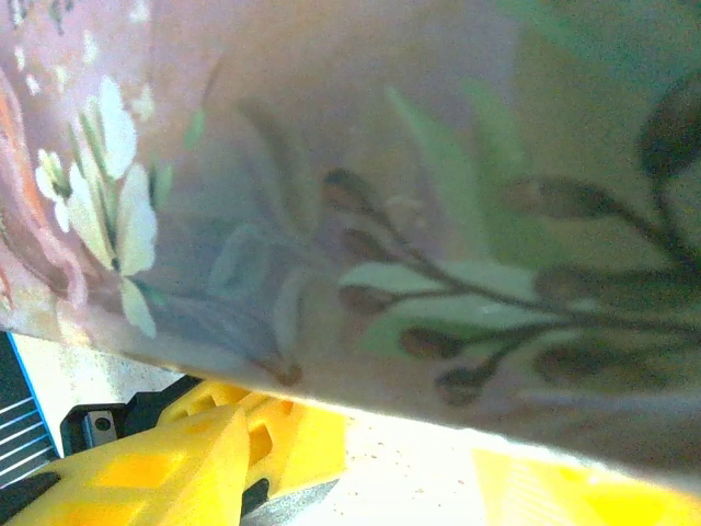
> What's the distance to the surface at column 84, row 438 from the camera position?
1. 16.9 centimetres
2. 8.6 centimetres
1. 16.9 centimetres
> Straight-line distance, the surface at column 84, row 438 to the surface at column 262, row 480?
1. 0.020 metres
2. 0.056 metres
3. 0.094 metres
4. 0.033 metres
3. 0.094 metres
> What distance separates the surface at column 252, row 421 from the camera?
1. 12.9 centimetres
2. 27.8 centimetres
1. 12.9 centimetres
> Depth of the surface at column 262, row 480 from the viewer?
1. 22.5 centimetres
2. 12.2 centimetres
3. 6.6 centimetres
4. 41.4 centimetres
2. 12.2 centimetres
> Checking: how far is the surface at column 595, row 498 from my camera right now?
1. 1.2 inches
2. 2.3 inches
2. 2.3 inches
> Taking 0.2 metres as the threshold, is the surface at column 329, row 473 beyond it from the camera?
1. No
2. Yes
1. No
